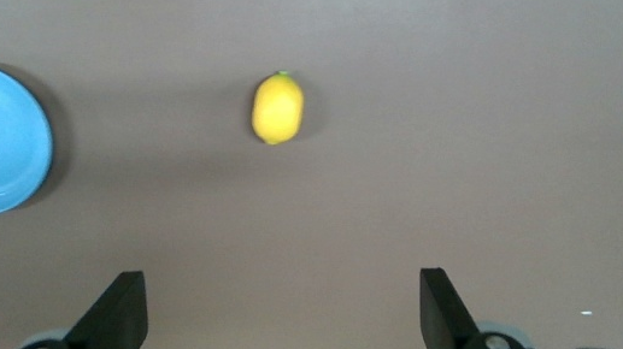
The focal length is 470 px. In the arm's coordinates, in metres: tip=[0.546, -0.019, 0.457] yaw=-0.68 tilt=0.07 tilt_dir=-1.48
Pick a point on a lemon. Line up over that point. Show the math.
Lemon: pixel (278, 104)
Going straight down, the gripper lands at: (287, 101)
Error right in the image ≈ -0.010 m
Error up in the image ≈ -0.003 m
Image right, in the arm's axes = (cos(yaw), sin(yaw)) = (cos(-0.68), sin(-0.68)) = (0.778, -0.629)
Image up, in the arm's axes = (-sin(yaw), cos(yaw)) = (0.629, 0.778)
Move = error right × image right + error up × image up = -0.010 × (0.778, -0.629) + (-0.003) × (0.629, 0.778) = (-0.010, 0.004) m
New position = tip + move = (0.546, -0.019) + (-0.010, 0.004) = (0.536, -0.015) m
Length of the move = √((-0.010)² + 0.004²) = 0.011 m
Already lined up (within 0.02 m)? 0.011 < 0.02, so yes
